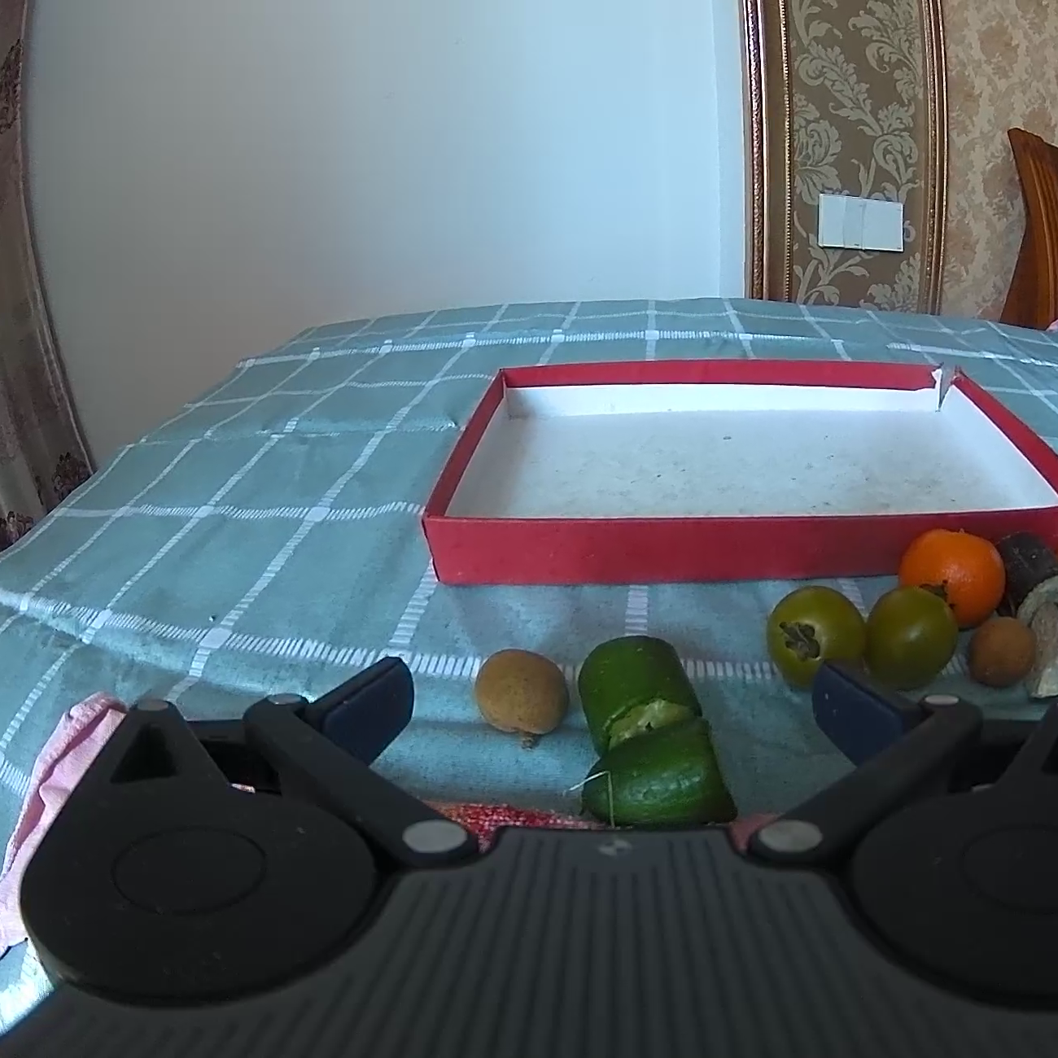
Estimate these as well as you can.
**I'm about to grab the green cucumber at pixel [631, 684]. How wide is it? [mm]**
31 millimeters

**Measure the small brown fruit at pixel [1003, 648] to the green cucumber at pixel [631, 684], straight line. [mm]**
131 millimeters

**In this picture, how far from the camera is the green cucumber at pixel [631, 684]? [mm]**
165 millimeters

**For this image, determine the depth of the small brown fruit at pixel [1003, 648]. [mm]**
176 millimeters

